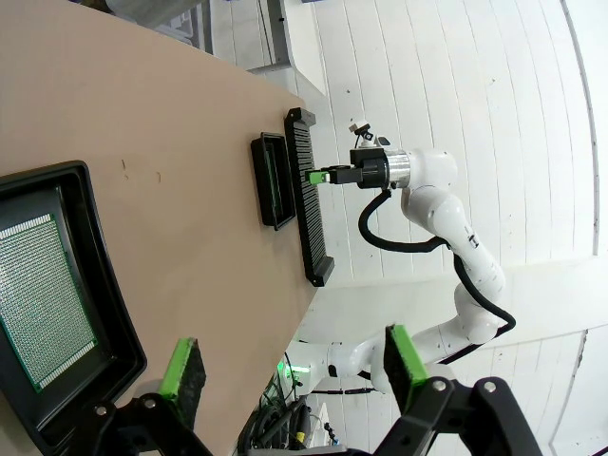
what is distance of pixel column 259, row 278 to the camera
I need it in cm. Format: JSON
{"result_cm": 62.2}
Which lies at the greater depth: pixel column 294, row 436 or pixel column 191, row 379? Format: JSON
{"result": "pixel column 294, row 436"}
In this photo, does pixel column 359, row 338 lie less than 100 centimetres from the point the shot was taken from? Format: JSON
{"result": false}
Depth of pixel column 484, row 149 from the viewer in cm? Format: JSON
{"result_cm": 178.8}
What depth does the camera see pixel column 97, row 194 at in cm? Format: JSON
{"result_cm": 27.1}
